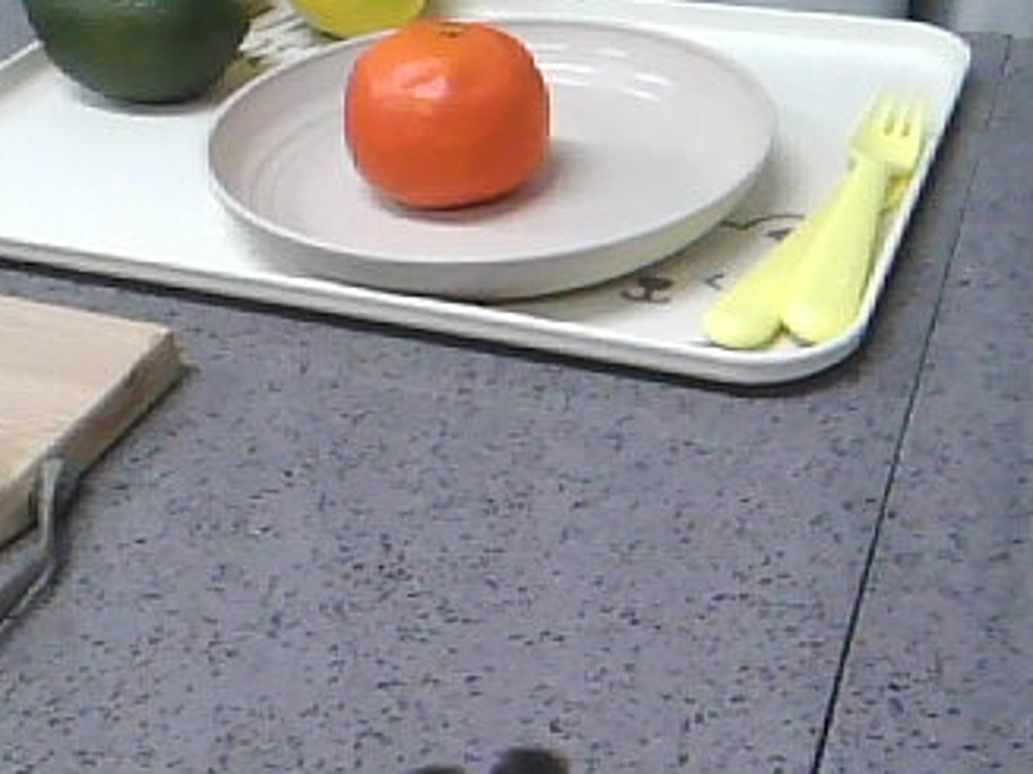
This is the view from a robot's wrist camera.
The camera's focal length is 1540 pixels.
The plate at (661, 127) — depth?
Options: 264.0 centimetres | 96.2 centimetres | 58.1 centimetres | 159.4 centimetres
58.1 centimetres
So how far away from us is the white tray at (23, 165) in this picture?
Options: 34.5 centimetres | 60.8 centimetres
60.8 centimetres
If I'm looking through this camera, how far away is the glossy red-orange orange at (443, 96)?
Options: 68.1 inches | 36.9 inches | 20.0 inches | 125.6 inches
20.0 inches
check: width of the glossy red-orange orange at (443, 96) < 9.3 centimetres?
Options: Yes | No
Yes
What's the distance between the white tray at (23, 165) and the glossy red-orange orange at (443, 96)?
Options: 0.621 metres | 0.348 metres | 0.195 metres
0.195 metres
